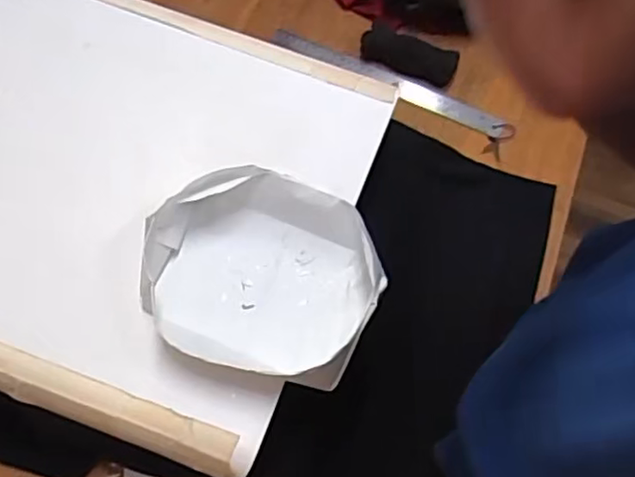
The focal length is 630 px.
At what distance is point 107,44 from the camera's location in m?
0.640

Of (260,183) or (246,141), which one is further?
(246,141)

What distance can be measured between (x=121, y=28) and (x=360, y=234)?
0.329 m

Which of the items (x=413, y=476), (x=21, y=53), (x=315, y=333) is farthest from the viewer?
(x=413, y=476)

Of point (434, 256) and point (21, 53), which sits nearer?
point (21, 53)

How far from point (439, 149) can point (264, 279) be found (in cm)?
31.7

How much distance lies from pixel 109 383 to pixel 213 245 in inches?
5.62

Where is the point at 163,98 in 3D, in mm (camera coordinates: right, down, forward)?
(-152, -136, 636)

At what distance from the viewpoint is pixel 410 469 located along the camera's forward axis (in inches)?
27.45

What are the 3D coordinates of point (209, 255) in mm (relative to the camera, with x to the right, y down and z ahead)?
(-93, 16, 547)

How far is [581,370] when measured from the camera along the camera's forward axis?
0.393 meters

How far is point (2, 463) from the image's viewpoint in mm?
613

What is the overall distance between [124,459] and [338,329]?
23.4 centimetres

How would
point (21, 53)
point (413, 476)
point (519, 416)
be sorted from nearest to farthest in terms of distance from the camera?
point (519, 416)
point (21, 53)
point (413, 476)

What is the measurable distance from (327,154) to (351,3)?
345mm

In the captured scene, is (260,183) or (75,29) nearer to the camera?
(260,183)

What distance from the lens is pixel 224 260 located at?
21.53 inches

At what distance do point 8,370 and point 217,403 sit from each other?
0.561 ft

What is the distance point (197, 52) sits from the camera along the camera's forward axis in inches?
25.08

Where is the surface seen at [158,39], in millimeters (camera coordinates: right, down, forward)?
(-157, -195, 641)

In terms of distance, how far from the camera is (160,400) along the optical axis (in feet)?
1.641

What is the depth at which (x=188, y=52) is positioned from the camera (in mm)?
636

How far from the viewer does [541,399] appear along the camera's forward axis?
412mm
